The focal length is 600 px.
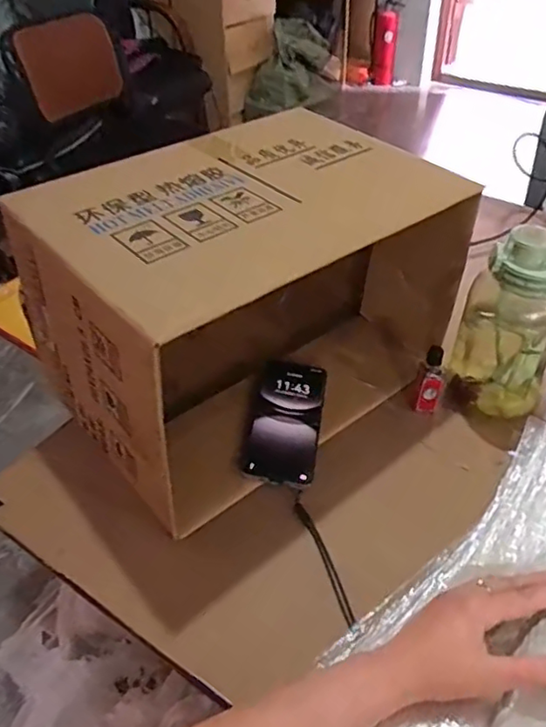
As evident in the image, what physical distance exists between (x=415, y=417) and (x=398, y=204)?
24.1 centimetres

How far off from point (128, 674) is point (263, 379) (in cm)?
70.1

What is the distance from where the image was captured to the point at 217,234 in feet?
1.73

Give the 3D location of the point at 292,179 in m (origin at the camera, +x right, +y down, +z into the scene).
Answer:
(0.020, -0.184, 0.605)

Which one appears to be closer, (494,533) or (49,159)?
(494,533)

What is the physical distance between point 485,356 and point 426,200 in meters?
0.21

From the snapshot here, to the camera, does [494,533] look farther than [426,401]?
No

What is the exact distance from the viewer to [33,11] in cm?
218.9

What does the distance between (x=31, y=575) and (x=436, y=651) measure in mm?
1092

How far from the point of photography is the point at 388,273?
757 mm

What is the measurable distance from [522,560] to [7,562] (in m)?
1.17

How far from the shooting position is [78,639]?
3.590 ft

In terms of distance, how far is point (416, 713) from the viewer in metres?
0.45

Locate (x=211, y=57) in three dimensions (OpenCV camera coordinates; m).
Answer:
(-0.267, -1.328, 2.645)

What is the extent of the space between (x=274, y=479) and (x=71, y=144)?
187.7cm

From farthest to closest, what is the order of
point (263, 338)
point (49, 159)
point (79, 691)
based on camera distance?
1. point (49, 159)
2. point (79, 691)
3. point (263, 338)

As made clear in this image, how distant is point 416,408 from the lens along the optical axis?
2.308ft

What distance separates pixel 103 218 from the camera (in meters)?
0.54

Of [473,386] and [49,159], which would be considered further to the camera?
[49,159]

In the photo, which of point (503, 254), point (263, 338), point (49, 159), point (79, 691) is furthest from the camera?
point (49, 159)

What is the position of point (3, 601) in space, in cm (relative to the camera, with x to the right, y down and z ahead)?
(-55.7, 49.3, 125.3)

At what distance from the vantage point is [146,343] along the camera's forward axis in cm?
41.8

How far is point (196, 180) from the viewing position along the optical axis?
597mm
